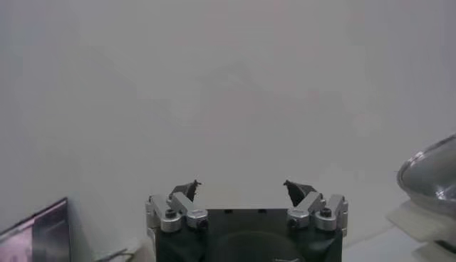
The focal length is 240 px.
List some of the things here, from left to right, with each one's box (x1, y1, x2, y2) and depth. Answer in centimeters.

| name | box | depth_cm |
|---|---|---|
| black flat screen monitor | [0, 199, 71, 262] | 71.9 |
| silver metal bowl | [397, 134, 456, 218] | 37.9 |

